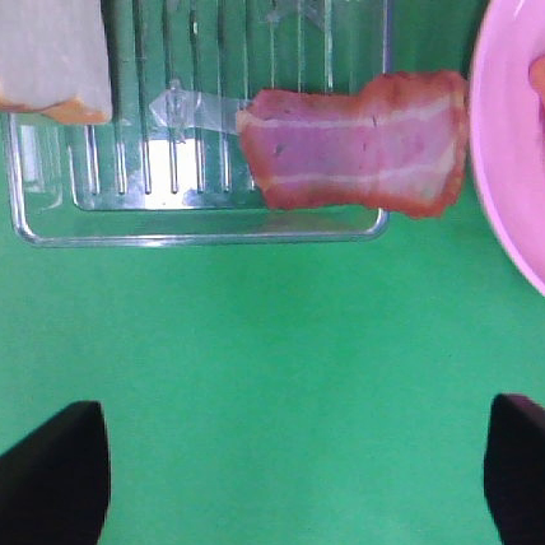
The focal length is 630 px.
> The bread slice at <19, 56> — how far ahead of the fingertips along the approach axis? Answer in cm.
8.6
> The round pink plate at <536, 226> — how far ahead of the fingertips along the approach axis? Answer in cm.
15.5
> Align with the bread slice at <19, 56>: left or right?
left
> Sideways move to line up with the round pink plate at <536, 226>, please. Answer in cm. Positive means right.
10.4
